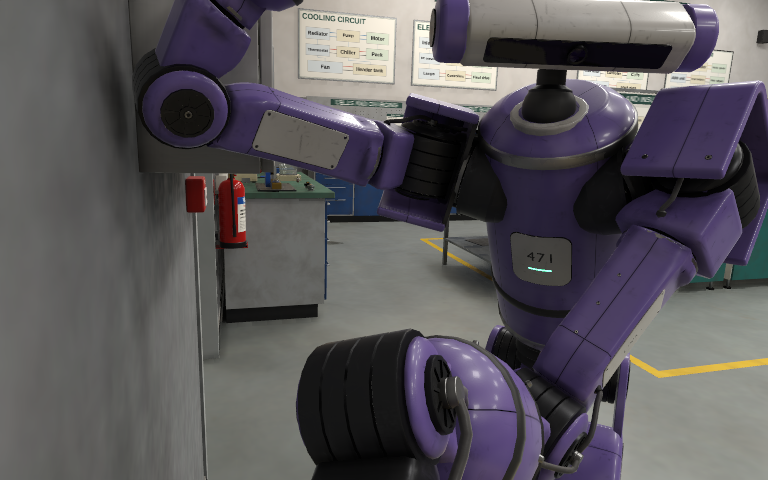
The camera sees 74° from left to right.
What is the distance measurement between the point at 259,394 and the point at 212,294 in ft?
2.02

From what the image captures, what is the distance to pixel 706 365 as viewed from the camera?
286.6 cm

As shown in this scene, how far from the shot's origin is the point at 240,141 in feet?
2.02

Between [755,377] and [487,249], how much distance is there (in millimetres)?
2133

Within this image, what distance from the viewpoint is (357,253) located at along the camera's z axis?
17.472 ft

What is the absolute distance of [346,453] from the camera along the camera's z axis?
9.72 inches

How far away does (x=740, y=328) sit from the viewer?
347.2 cm

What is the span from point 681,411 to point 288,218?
2.36m

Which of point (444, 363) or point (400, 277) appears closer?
point (444, 363)

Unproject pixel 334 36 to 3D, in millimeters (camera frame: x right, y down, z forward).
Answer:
(-706, -2904, 7247)

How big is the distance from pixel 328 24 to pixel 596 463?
7288 mm

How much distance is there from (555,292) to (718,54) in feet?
35.01

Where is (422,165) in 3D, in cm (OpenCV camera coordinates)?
(5.7, -11.0, 75.1)

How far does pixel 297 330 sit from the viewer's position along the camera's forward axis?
3.19 m

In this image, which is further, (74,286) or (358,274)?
(358,274)

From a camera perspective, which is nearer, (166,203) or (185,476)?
(166,203)

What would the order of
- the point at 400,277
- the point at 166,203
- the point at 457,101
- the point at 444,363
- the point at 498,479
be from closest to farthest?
the point at 444,363 < the point at 498,479 < the point at 166,203 < the point at 400,277 < the point at 457,101

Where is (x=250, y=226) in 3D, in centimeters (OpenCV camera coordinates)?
(-83.3, -8.4, 316.8)

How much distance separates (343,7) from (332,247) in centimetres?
376.5

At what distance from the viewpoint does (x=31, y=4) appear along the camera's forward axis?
0.34 metres

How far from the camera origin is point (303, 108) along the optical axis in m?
0.64

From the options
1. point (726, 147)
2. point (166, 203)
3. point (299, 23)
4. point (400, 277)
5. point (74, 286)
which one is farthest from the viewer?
point (299, 23)

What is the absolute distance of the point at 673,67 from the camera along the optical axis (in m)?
0.62
